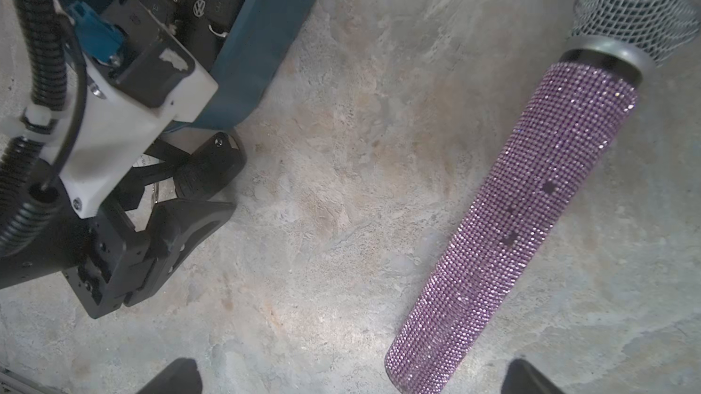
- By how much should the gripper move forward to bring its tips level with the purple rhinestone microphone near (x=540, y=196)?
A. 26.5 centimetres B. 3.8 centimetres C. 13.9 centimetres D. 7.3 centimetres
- D.
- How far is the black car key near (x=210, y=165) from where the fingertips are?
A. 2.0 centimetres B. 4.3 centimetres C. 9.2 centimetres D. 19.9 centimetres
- D.
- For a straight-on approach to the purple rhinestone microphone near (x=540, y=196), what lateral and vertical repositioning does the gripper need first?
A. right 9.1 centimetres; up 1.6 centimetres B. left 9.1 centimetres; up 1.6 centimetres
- A.
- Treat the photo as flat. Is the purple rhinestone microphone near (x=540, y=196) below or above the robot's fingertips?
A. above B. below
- A.
